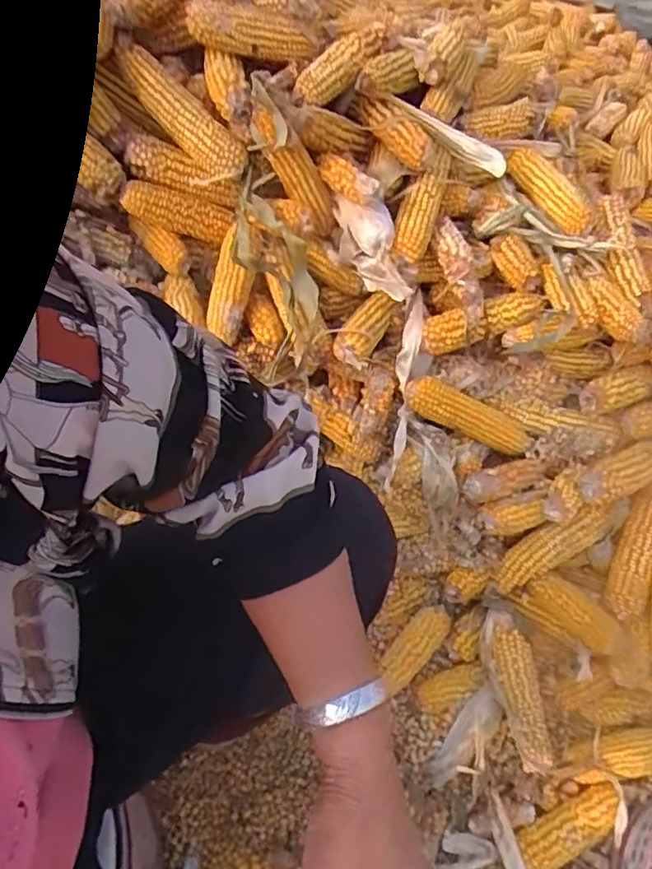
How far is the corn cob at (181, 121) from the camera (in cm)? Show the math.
Edge pixels: (116, 51), (240, 174)
Real size ≈ 20.4 cm
Apparent size = √((240 - 116)² + (174 - 51)²) = 175 px
Focal length ≈ 600 px
Depth = focal length · real size / apparent size = 600 · 20.4 / 175 = 69.9 cm
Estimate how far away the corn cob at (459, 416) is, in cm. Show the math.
Edge pixels: (407, 385), (527, 448)
Real size ≈ 18.1 cm
Apparent size = √((527 - 407)² + (448 - 385)²) = 136 px
Depth = focal length · real size / apparent size = 600 · 18.1 / 136 = 79.9 cm
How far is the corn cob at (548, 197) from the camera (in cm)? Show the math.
Edge pixels: (511, 153), (587, 229)
Real size ≈ 14.1 cm
Apparent size = √((587 - 511)² + (229 - 153)²) = 107 px
Depth = focal length · real size / apparent size = 600 · 14.1 / 107 = 79.1 cm
